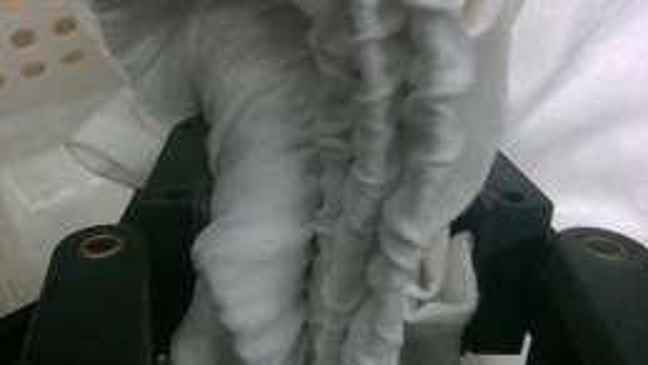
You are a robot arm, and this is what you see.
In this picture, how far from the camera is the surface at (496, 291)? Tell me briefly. The surface at (496, 291) appears at a camera distance of 7.9 centimetres.
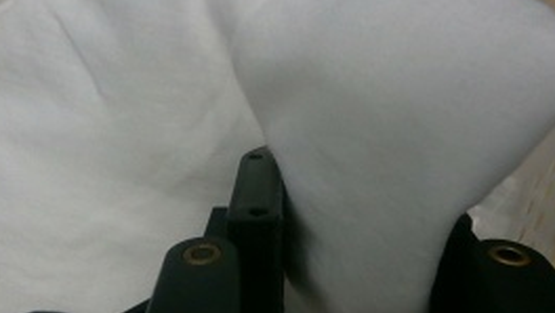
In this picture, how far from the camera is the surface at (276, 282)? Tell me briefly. The surface at (276, 282) appears at a camera distance of 7.9 centimetres.
